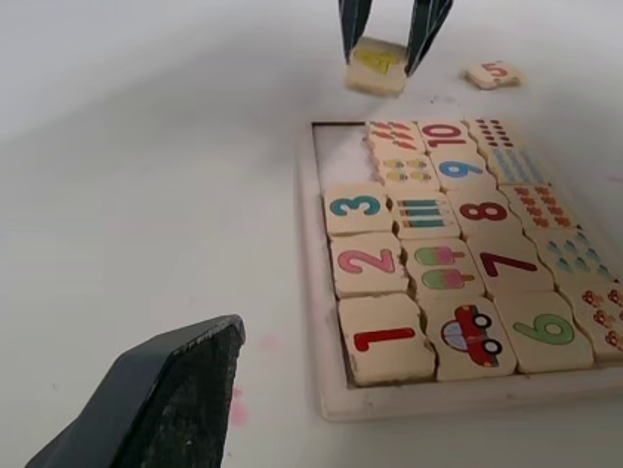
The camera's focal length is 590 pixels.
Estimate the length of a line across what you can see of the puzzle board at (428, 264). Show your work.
Physical span ≈ 13.3 cm
Opposite edges: (303, 274), (614, 250)
Span in pixels = √((614 − 303)² + (274 − 250)²) = 312 px
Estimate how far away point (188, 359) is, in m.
0.076
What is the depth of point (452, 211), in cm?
25.8
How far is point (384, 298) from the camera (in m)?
0.209
